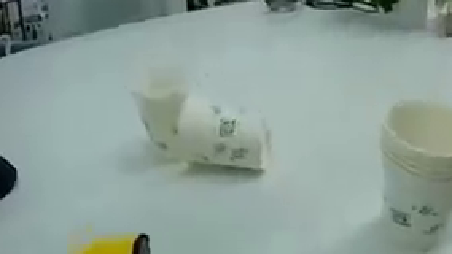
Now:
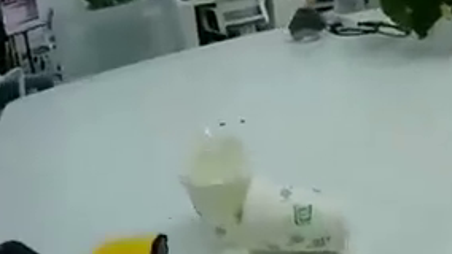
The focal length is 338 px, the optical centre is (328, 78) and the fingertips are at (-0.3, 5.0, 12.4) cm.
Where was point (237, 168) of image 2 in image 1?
[178, 87]
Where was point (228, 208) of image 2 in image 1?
[167, 124]
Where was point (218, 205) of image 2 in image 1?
[160, 121]
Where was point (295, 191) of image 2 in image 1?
[225, 109]
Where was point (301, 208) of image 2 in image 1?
[226, 122]
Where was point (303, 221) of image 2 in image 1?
[226, 133]
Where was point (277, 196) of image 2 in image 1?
[209, 112]
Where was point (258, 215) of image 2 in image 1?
[191, 128]
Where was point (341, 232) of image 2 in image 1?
[258, 146]
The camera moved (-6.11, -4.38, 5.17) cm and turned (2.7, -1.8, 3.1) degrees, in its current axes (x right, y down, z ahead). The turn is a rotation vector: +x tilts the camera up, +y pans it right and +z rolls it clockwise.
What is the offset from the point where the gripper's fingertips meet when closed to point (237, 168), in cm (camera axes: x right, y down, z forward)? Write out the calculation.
Match in image 1: (178, 87)
Lens distortion: large, but it has little effect on this depth
Without the rotation = (178, 87) rotated by (-2.7, 1.8, -3.1) degrees = (191, 110)
Parallax in y = 110 - 168 = -58 px
Pixels from centre = 110 - 78 = 32 px
Depth = (focal length · move down - pixels from centre · move ahead) / parallax = (338 · (-4.38) - 32 · 5.17) / (-58) = (-1480.44 - 165.44) / (-58) = -1645.88 / (-58) = 28.4 cm
Right of the camera ≈ -8.1 cm
Down from the camera ≈ 8.0 cm
Offset = (right, down, depth) - fingertips = (-8.1, 8.0, 28.4) - (-0.3, 5.0, 12.4) = (-7.8, 3.0, 16.0) cm
Between the fingers? no
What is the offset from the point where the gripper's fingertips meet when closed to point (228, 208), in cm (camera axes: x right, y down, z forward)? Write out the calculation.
Match in image 1: (167, 124)
Lens distortion: too large to triangulate
Depth by eye ≈ 26.4 cm
Right of the camera ≈ -8.6 cm
Down from the camera ≈ 11.2 cm
Offset = (right, down, depth) - fingertips = (-8.6, 11.2, 26.4) - (-0.3, 5.0, 12.4) = (-8.3, 6.2, 14.0) cm
Between the fingers? no
